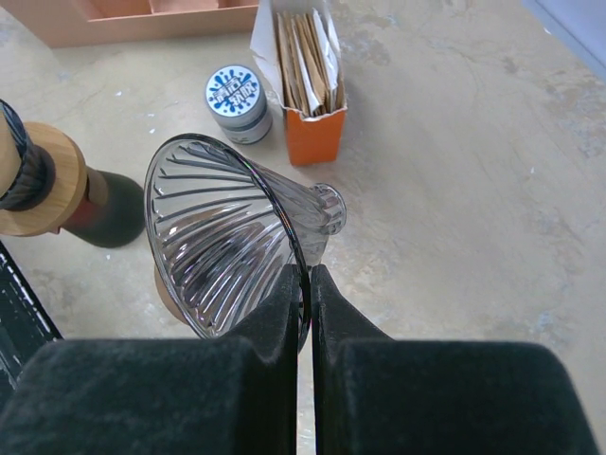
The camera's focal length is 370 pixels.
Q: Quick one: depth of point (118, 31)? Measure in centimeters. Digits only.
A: 47.0
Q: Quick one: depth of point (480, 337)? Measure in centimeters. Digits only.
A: 41.2
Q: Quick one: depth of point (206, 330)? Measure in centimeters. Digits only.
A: 19.1
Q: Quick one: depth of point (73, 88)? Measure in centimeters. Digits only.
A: 48.4
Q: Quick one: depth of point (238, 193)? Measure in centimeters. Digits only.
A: 18.8
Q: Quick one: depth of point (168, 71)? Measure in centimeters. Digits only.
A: 48.1
